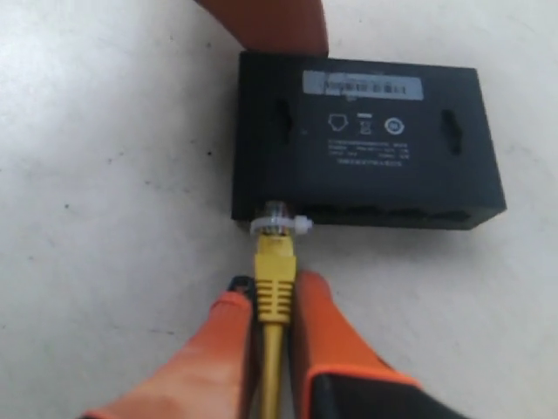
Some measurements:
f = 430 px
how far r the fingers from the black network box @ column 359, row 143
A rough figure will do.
Measured at the fingertips, my distance to the black network box @ column 359, row 143 is 2 in.
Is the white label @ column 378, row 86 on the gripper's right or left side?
To grasp the white label @ column 378, row 86, the jaws have to slide right.
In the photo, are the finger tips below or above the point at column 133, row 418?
The finger tips appear above the point at column 133, row 418 in the photo.
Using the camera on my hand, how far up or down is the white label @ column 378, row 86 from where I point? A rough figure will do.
In the tool frame, the up-or-down offset from the tool line to the white label @ column 378, row 86 is 2 in up.
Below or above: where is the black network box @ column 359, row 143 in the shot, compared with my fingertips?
In the shot, the black network box @ column 359, row 143 is above the fingertips.
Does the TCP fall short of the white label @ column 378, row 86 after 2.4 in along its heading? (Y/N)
N
